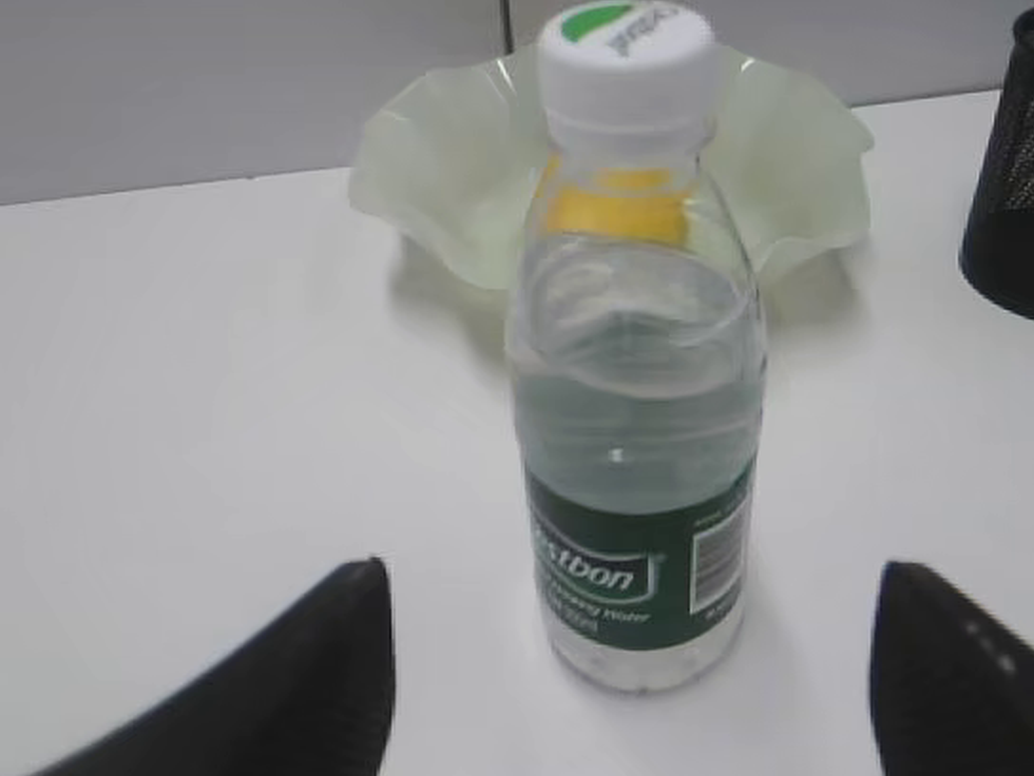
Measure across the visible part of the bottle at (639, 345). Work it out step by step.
True span ≈ 5.4 cm
Opposite edges: (508, 353), (762, 338)
Apparent span = √((762 − 508)² + (353 − 338)²) = 254 px
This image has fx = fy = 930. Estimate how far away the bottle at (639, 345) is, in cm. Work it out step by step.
Depth = focal length × true span / apparent span = 930 × 5.4 / 254 = 19.8 cm
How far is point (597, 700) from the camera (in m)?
0.257
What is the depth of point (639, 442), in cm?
19.3
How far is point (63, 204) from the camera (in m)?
0.455
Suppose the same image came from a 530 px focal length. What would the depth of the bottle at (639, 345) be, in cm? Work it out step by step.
Depth = focal length × true span / apparent span = 530 × 5.4 / 254 = 11.3 cm
